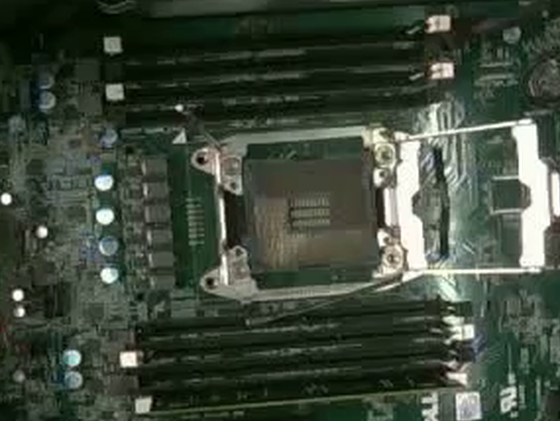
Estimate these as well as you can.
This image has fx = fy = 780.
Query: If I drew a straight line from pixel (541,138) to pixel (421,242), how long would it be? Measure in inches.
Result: 2.6 in
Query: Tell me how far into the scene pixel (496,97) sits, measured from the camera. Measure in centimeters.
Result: 37.2 cm
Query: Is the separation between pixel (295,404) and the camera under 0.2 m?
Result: no
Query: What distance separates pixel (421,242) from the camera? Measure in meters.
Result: 0.353 m
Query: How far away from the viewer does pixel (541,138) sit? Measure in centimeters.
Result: 32.5 cm
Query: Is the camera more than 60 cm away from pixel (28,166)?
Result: no
